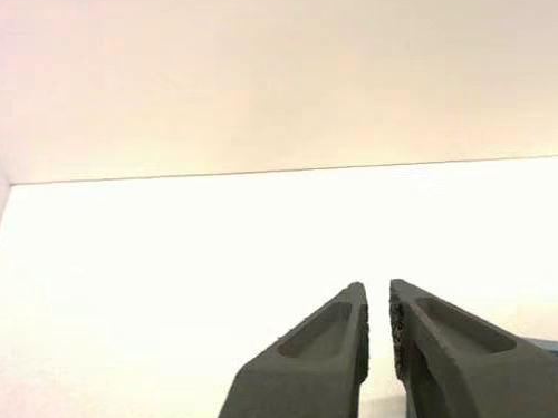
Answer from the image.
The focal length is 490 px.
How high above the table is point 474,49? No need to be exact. 7 inches
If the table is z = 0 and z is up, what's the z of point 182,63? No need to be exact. 6 inches
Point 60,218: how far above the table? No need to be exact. 0 inches
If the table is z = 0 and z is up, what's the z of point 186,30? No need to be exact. 8 inches
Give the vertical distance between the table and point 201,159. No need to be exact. 1 inch
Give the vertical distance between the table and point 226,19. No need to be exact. 8 inches
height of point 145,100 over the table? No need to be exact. 4 inches
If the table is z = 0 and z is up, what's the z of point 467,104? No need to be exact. 4 inches
